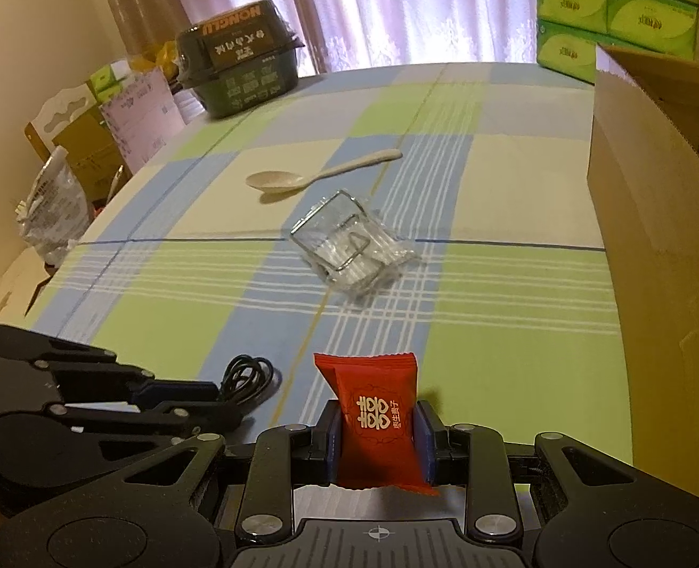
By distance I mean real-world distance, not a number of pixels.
- pixel (463, 276) to pixel (411, 10) straight line: 140 centimetres
- dark green lidded food tub (x, y): (238, 69)
- depth to pixel (347, 3): 124 centimetres
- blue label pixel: Not in view
- open brown cardboard box in frame: Yes
